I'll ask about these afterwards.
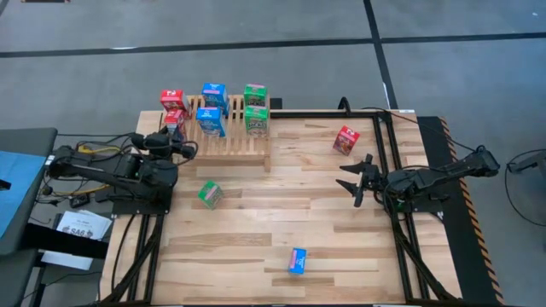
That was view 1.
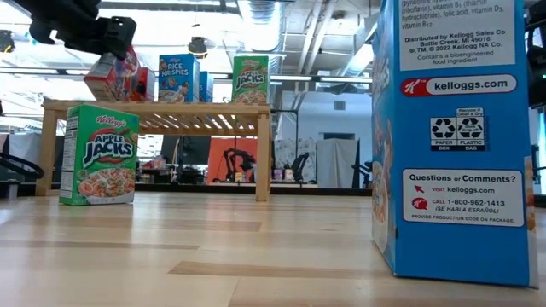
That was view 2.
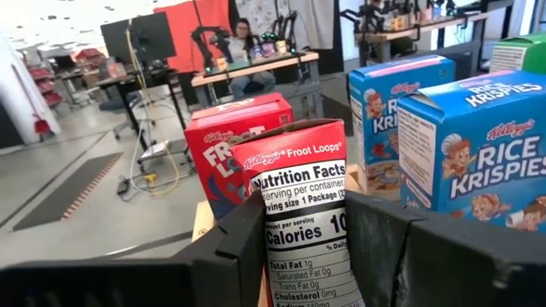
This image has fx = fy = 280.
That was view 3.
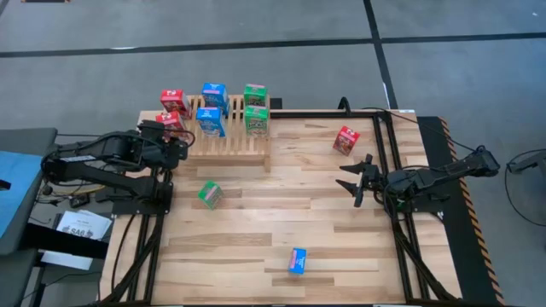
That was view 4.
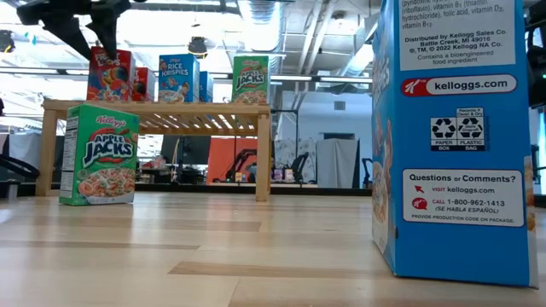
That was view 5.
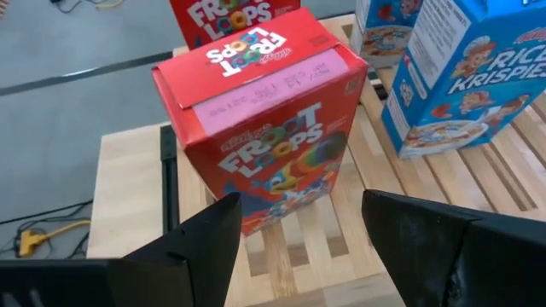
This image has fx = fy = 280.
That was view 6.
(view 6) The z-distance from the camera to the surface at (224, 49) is 10.5 cm.
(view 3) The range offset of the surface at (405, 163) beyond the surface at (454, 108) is 4.0 cm.
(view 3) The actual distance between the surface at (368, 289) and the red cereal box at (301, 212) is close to 3.0 cm.
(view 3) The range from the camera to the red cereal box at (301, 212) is 9.3 cm.
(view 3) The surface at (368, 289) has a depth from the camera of 7.6 cm.
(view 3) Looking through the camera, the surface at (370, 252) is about 7.2 cm away.
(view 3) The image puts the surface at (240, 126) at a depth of 17.1 cm.
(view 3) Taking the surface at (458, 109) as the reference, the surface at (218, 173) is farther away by 5.4 cm.
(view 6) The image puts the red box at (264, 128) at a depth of 9.9 cm.
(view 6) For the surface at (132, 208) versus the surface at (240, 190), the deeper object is the surface at (132, 208).
